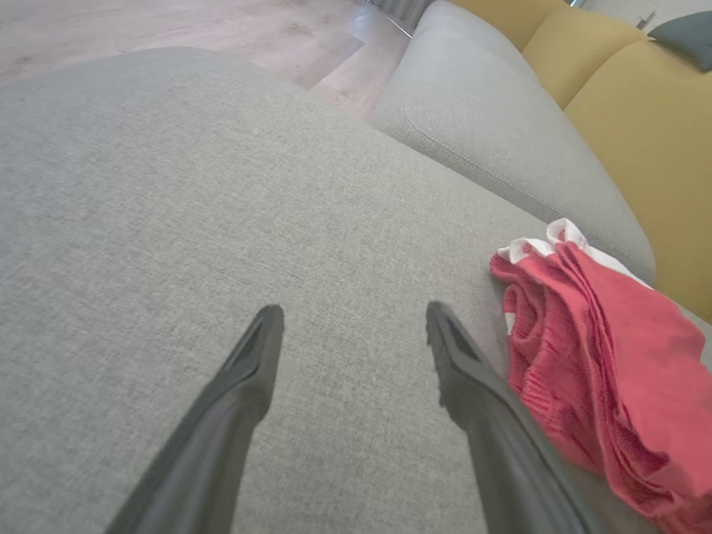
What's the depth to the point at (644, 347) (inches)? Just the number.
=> 7.8
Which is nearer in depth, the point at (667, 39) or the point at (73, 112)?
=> point at (73, 112)
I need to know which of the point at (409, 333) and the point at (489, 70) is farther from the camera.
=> point at (489, 70)
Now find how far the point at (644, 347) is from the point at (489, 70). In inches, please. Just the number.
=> 38.4
